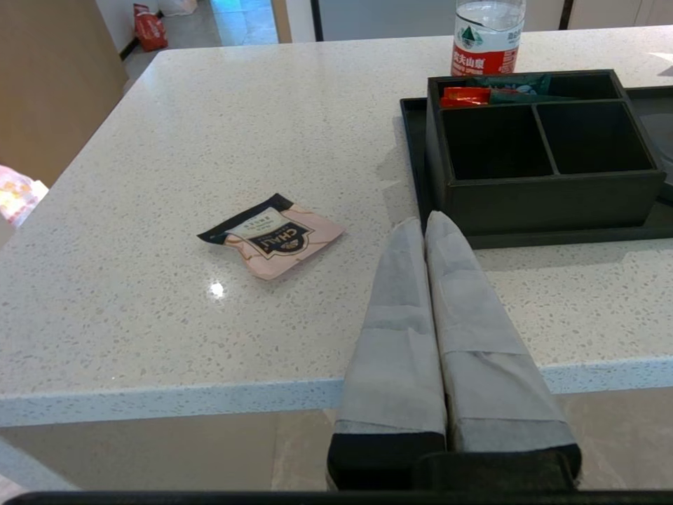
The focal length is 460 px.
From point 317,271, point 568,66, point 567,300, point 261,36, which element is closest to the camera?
point 567,300

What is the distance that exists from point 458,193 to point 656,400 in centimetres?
114.7

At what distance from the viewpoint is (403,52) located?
0.670m

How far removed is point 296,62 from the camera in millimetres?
676

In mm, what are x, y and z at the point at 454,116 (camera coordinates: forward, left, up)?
(371, -97, 112)

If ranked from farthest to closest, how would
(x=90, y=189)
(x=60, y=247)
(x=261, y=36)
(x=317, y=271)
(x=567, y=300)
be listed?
(x=261, y=36) → (x=90, y=189) → (x=60, y=247) → (x=317, y=271) → (x=567, y=300)

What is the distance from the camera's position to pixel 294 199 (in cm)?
43.6

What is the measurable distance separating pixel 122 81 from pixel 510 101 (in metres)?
2.795

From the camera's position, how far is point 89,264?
399 mm

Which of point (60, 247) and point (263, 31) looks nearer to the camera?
point (60, 247)

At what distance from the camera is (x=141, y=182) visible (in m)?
0.478

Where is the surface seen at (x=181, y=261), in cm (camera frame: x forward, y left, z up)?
(39.1, 12.8, -0.8)

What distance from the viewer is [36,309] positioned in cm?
36.8

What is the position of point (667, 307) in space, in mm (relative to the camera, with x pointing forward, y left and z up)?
(308, -239, -40)

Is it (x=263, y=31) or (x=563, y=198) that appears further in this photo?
(x=263, y=31)

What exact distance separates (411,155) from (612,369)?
0.268 metres

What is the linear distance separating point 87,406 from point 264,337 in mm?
123

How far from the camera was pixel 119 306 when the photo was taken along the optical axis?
362 mm

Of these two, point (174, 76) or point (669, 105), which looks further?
point (174, 76)

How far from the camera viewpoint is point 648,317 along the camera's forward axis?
0.996 ft

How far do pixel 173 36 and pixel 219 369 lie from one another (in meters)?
3.481

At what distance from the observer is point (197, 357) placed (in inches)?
12.71

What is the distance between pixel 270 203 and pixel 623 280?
1.001 feet
